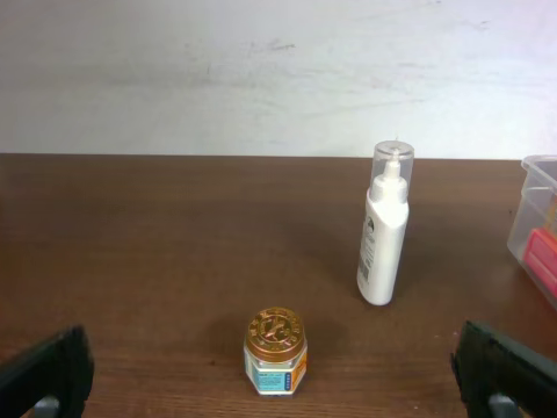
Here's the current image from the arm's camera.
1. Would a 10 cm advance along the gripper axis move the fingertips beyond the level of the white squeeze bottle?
Nope
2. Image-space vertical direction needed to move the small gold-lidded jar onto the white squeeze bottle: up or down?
up
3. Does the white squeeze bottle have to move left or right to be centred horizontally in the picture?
left
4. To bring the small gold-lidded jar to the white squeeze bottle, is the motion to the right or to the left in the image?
right
